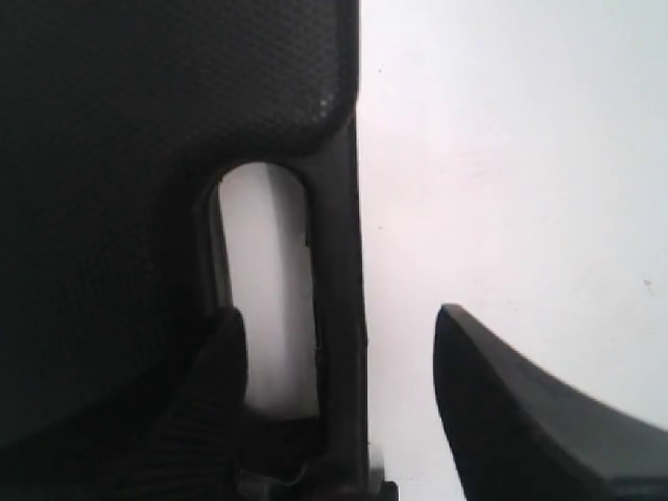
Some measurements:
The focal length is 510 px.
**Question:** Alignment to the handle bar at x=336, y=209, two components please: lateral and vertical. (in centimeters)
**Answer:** left by 0.0, then up by 3.2

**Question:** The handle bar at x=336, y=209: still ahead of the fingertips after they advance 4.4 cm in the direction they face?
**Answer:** no

